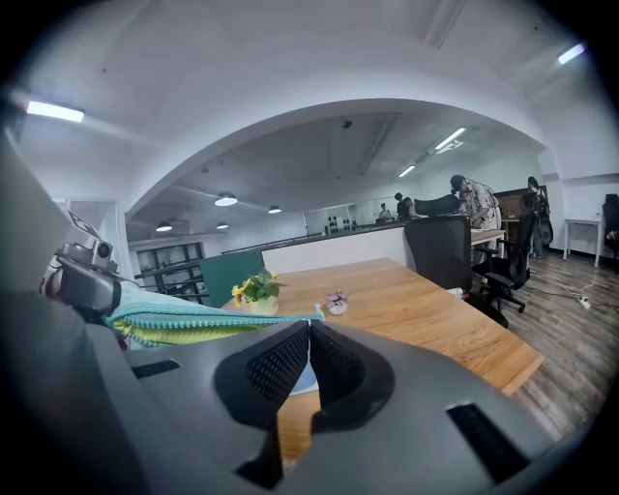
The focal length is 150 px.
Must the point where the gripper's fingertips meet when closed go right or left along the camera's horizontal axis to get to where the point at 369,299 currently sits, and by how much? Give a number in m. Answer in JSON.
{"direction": "right", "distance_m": 0.232}

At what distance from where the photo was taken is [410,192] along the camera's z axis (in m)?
4.711

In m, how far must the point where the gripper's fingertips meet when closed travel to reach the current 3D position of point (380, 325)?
0.367

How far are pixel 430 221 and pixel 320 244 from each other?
828 mm

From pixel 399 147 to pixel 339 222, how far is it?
3083 millimetres

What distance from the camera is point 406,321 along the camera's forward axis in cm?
34.5

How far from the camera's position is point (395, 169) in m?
4.592

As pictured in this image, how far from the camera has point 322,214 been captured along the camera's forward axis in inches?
199.01

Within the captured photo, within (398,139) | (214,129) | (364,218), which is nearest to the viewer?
(214,129)

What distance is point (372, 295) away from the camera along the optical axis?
53.7 centimetres

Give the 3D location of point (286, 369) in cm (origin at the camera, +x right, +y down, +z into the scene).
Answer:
(-1.4, 7.3, 7.3)

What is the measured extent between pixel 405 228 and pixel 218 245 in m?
5.627

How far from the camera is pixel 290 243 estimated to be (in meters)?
1.114

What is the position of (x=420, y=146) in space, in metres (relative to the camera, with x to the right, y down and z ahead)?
(3.306, -3.093, 3.250)

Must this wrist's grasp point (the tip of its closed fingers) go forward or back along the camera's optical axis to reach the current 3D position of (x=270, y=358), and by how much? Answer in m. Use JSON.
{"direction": "back", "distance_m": 0.045}

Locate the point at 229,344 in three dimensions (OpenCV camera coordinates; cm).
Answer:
(-4.0, 4.8, 6.0)

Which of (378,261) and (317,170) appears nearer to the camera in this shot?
(378,261)

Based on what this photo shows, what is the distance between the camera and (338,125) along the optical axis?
245.7cm

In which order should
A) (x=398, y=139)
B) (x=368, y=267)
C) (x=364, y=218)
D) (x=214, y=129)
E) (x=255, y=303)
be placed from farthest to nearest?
(x=364, y=218)
(x=398, y=139)
(x=214, y=129)
(x=368, y=267)
(x=255, y=303)

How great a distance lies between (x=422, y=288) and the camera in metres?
0.485

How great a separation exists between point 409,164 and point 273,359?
633.3cm

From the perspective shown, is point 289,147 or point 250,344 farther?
point 289,147

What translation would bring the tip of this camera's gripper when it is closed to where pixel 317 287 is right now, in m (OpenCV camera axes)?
(0.044, 0.145, 0.624)

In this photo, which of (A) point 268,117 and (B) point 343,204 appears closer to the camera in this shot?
(A) point 268,117

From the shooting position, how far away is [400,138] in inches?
117.98

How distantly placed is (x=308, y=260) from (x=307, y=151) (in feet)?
10.502

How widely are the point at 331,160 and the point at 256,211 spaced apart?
9.616 feet
